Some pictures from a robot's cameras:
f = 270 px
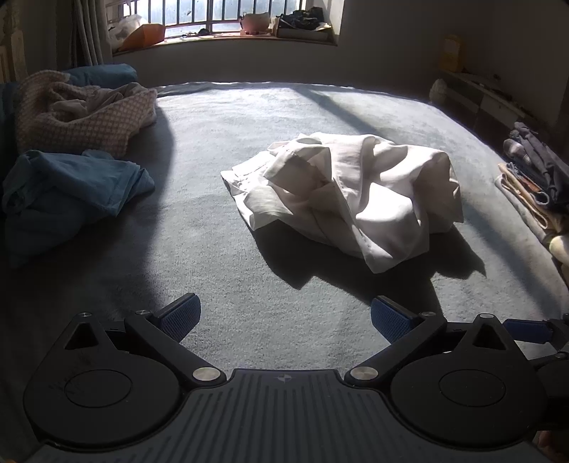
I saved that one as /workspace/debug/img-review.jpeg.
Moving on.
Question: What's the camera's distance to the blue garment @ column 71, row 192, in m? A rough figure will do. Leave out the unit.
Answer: 0.28

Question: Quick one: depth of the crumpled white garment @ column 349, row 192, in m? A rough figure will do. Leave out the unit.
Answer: 0.30

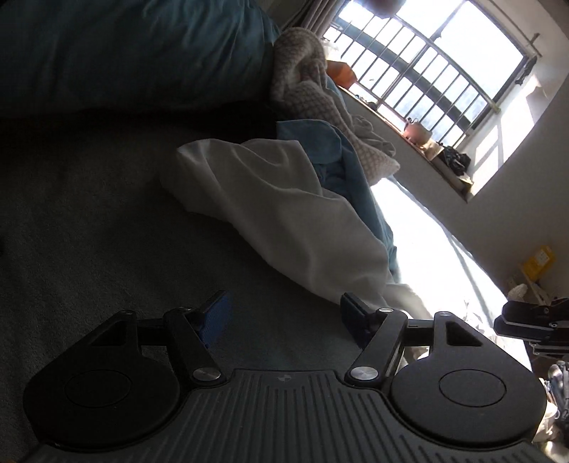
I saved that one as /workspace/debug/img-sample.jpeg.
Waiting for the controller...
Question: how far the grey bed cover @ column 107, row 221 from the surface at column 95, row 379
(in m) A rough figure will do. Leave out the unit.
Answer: 0.16

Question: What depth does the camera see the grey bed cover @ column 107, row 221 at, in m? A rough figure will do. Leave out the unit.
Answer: 0.18

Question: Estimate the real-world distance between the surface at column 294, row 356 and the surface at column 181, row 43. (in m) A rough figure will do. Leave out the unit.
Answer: 0.31

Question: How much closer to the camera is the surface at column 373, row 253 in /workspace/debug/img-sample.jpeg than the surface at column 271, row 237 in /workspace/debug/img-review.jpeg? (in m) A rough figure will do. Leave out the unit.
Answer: 0.06

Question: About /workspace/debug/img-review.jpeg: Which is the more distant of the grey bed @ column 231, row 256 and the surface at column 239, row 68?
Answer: surface at column 239, row 68

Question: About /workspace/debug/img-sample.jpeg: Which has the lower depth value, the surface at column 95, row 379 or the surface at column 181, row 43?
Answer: surface at column 95, row 379

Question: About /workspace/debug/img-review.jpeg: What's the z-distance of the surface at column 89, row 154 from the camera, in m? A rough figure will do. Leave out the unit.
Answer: 0.34

